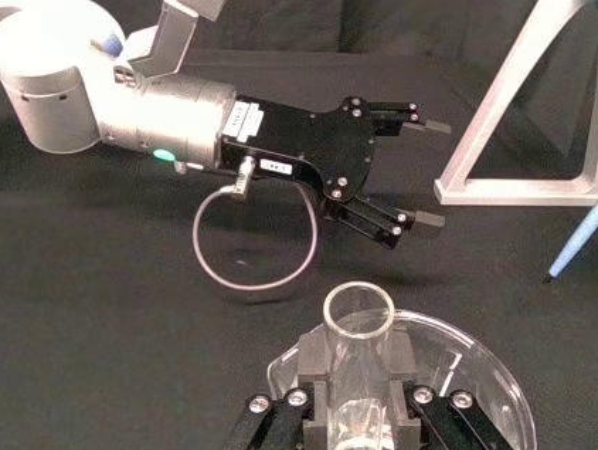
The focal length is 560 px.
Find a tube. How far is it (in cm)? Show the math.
Pixel: (359, 354)
Opposite edges: (328, 372), (388, 372)
Size in pixels = 388 - 328 = 60 px
Actual size ≈ 1.5 cm
Distance from the camera = focal length × actual size / size in pixels = 560 × 1.5 / 60 = 14.0 cm
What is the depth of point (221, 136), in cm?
35.8
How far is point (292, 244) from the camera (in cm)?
44.9
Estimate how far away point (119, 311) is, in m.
0.379
